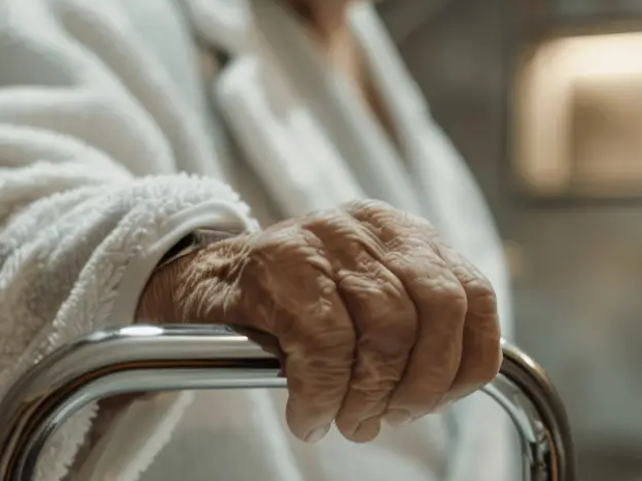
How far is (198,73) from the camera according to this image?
0.69 metres

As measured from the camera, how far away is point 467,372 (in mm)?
372

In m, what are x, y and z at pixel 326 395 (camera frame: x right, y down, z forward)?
(0.00, 0.05, 0.37)

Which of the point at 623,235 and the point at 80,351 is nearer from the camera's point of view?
the point at 80,351

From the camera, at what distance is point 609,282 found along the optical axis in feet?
4.49

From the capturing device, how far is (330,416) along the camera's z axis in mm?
375

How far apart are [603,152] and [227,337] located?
1156 millimetres

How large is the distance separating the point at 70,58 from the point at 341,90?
221mm

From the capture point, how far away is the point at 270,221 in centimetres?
67

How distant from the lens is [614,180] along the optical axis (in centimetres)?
141

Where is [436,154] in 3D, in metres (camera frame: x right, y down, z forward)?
(0.09, -0.06, 0.87)

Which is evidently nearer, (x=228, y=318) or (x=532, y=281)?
(x=228, y=318)

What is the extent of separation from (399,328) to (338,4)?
0.47 meters

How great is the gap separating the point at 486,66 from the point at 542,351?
0.36 meters

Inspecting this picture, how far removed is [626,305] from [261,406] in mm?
858

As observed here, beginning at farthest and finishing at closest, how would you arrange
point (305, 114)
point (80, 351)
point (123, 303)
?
1. point (305, 114)
2. point (123, 303)
3. point (80, 351)

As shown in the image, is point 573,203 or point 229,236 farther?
point 573,203

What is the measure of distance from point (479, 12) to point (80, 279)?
1053 millimetres

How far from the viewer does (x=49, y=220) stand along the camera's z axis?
0.50 meters

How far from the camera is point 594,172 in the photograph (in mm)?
1449

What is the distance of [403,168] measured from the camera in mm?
836

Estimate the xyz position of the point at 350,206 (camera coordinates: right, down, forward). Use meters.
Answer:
(0.01, -0.01, 0.42)

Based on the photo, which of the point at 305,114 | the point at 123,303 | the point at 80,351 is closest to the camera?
the point at 80,351
